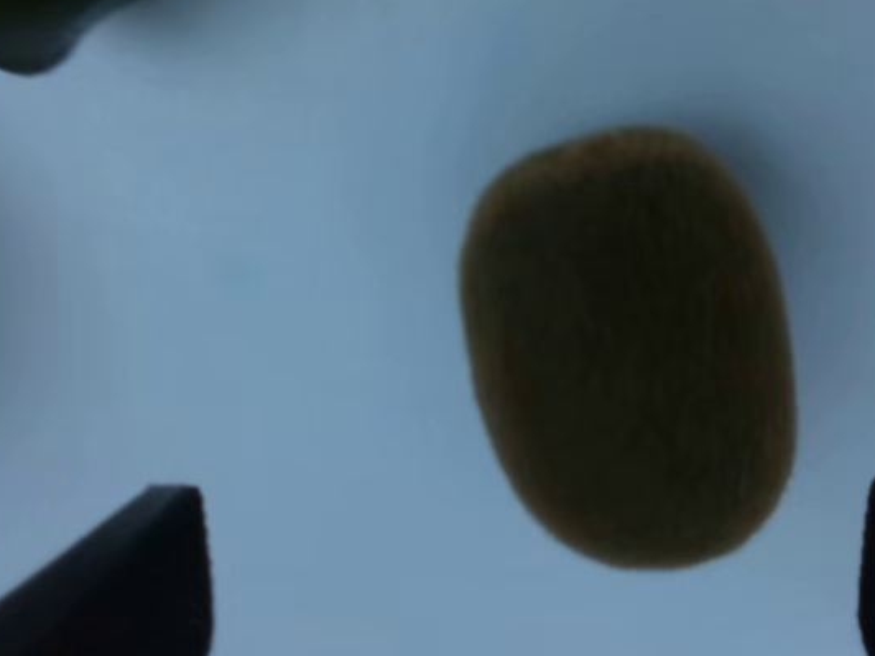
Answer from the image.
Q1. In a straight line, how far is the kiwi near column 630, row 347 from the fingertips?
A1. It's 52mm.

